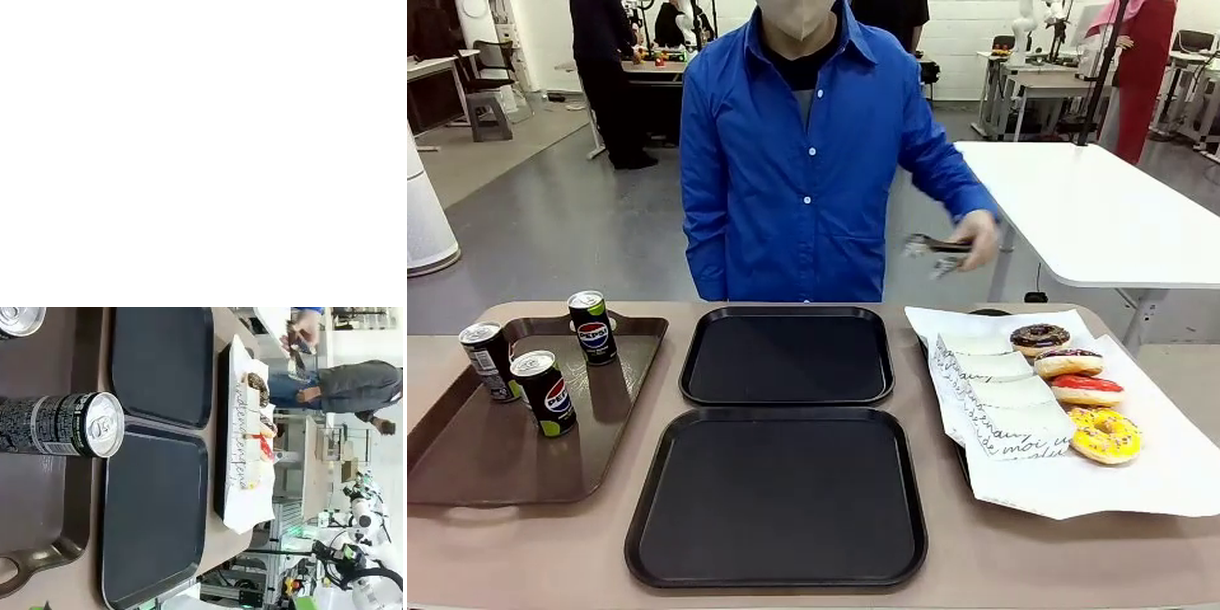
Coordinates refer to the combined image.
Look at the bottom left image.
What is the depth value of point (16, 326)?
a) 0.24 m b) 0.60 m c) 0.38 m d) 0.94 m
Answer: a) 0.24 m
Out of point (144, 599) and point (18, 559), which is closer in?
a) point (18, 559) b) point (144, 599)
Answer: a) point (18, 559)
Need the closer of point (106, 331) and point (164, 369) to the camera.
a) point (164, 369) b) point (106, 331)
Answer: b) point (106, 331)
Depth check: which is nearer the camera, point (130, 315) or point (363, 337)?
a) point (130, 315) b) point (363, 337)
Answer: a) point (130, 315)
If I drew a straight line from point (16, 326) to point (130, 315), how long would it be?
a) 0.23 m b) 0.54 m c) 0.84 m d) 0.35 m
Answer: d) 0.35 m
